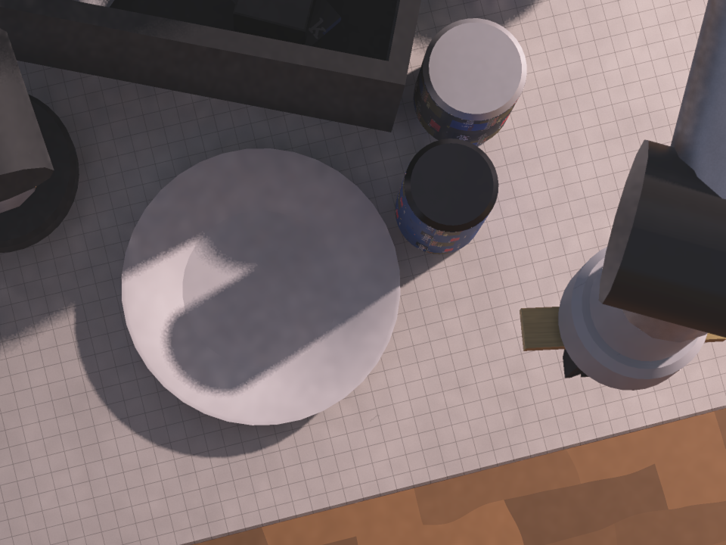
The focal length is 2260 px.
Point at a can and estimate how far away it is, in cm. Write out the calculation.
Position in the image: (445, 195)
Opposite edges: (405, 176), (486, 217)
Span in pixels = sqrt((486 - 405)^2 + (217 - 176)^2) = 91 px
True span ≈ 6.4 cm
Distance = focal length * true span / span in pixels = 2260 * 6.4 / 91 = 158.9 cm
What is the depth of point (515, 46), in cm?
159.9
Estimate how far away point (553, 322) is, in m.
1.223
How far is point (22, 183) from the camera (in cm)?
149.0
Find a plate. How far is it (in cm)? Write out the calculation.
Position in the image: (261, 286)
Opposite edges: (122, 286), (399, 286)
Span in pixels = 399 - 122 = 277 px
True span ≈ 20.3 cm
Distance = focal length * true span / span in pixels = 2260 * 20.3 / 277 = 165.6 cm
